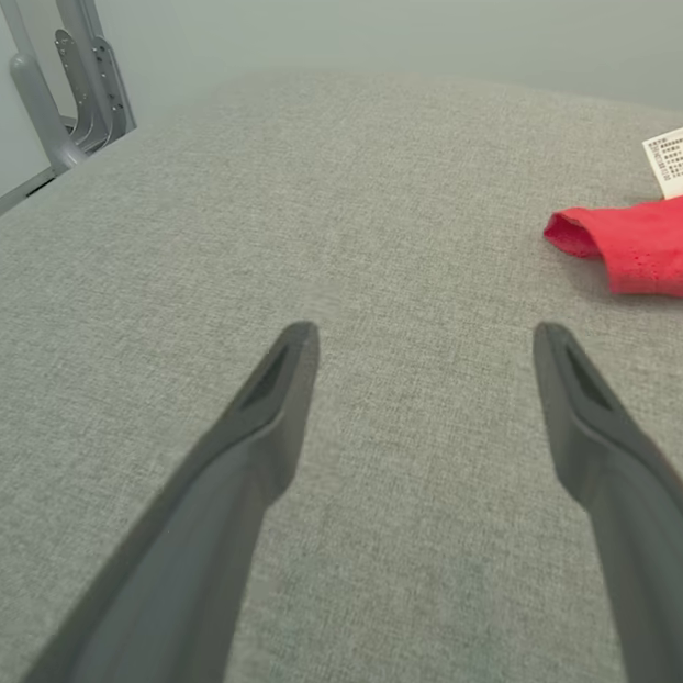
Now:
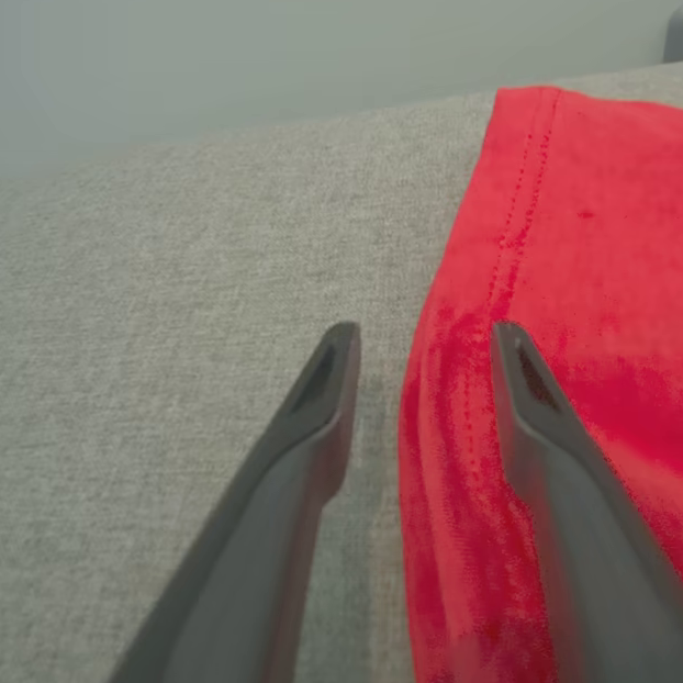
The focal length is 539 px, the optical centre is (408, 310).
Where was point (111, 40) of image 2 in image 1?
[384, 34]
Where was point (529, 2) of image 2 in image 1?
[651, 98]
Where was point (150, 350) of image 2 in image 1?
[516, 118]
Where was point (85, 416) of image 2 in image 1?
[495, 125]
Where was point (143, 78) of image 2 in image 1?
[389, 64]
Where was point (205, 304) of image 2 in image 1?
[536, 113]
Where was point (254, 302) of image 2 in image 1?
[557, 117]
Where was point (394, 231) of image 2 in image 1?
[613, 114]
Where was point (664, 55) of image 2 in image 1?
out of view
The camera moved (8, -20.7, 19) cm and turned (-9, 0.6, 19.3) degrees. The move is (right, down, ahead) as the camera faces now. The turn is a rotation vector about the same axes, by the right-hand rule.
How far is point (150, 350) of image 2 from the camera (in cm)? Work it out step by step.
Same point in image 1: (516, 118)
Lens distortion: small
Without the rotation = (516, 118) rotated by (9, -0.6, -19.3) degrees = (429, -9)
Disparity in y = -9 - 350 = -359 px
Pixels from centre = -9 - 310 = -319 px
Depth = (focal length × move down - pixels from centre × move ahead) / disparity = (539 × (-20.7) - (-319) × 19) / (-359) = (-11157.3 - (-6061)) / (-359) = -5096.3 / (-359) = 14.2 cm
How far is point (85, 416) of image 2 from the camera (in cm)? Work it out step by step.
Same point in image 1: (495, 125)
Lens distortion: small
Without the rotation = (495, 125) rotated by (9, -0.6, -19.3) degrees = (410, 6)
Disparity in y = 6 - 416 = -410 px
Pixels from centre = 6 - 310 = -304 px
Depth = (focal length × move down - pixels from centre × move ahead) / disparity = (539 × (-20.7) - (-304) × 19) / (-410) = (-11157.3 - (-5776)) / (-410) = -5381.3 / (-410) = 13.1 cm
